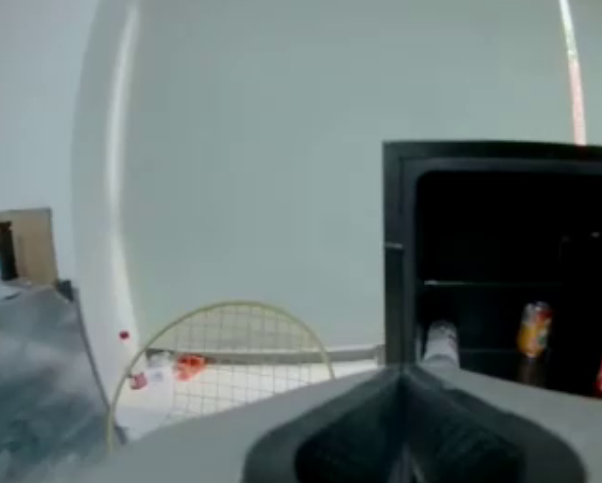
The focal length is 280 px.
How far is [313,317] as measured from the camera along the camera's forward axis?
3.106 ft

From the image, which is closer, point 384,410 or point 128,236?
point 384,410

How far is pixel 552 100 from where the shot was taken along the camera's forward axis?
0.732 meters

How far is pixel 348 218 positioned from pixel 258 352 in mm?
569

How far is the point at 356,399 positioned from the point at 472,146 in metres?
0.259

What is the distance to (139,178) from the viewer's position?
3.251ft

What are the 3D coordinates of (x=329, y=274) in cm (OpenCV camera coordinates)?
(9.1, 10.7, 91.9)

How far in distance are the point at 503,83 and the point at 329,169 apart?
2.397 feet

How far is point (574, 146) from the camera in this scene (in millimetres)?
185

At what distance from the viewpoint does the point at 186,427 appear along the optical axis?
0.240ft

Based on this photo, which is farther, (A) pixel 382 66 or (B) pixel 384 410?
(A) pixel 382 66

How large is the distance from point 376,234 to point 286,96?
53.9cm

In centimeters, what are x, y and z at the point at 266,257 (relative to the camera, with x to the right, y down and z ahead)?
(-11.3, 5.1, 94.6)

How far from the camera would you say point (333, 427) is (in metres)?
0.073

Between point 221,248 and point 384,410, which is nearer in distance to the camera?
point 384,410

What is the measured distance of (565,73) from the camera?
70.5 centimetres

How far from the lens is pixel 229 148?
924 millimetres

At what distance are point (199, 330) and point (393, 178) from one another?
96.1 centimetres

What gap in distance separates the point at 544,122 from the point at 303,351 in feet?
4.109

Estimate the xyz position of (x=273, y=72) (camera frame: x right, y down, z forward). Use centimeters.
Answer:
(-11.5, -55.2, 87.1)

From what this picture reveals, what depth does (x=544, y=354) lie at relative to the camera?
0.423m
